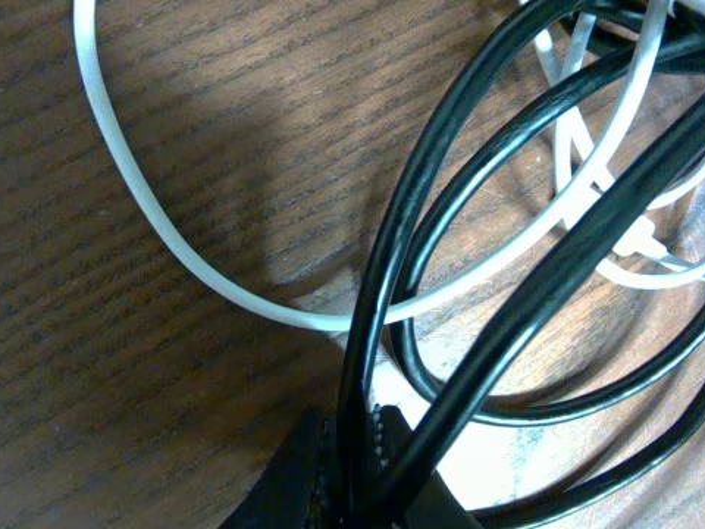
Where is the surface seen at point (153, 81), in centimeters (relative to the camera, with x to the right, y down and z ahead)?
(-3.5, -3.2, 8.3)

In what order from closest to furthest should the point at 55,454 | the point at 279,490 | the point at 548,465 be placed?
the point at 279,490
the point at 55,454
the point at 548,465

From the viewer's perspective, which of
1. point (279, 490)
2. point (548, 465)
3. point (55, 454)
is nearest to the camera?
point (279, 490)

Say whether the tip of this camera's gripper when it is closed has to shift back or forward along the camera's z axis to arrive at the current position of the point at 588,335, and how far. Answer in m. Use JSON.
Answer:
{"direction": "forward", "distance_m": 0.023}

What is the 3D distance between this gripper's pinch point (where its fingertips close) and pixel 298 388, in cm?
1.3

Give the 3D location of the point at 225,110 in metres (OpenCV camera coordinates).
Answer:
(-0.023, -0.028, 0.087)

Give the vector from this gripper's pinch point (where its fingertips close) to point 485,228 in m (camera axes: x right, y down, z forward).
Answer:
(0.030, -0.042, 0.010)

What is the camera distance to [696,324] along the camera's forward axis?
0.12m

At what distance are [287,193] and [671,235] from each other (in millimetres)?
101

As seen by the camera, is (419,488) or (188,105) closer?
(419,488)

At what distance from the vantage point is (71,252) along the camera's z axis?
0.08 meters

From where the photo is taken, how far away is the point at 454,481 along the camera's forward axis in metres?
0.11

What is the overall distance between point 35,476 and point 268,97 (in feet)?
0.26

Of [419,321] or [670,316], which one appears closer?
[419,321]

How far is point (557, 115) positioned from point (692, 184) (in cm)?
5.6

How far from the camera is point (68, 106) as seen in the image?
0.259 feet

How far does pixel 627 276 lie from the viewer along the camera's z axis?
113 mm

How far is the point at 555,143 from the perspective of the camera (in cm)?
10.3

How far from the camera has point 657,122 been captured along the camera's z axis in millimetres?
117

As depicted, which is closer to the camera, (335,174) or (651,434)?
(335,174)

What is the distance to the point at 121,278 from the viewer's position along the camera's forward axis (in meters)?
0.08

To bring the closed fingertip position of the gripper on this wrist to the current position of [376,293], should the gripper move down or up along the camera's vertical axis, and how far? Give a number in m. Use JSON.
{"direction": "up", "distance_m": 0.029}

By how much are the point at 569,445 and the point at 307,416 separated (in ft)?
0.24

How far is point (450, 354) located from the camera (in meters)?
0.11

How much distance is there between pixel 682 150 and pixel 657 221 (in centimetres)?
7.0

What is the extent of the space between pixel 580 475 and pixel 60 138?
0.14 m

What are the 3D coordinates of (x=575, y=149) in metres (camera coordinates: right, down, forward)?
(0.049, -0.026, 0.106)
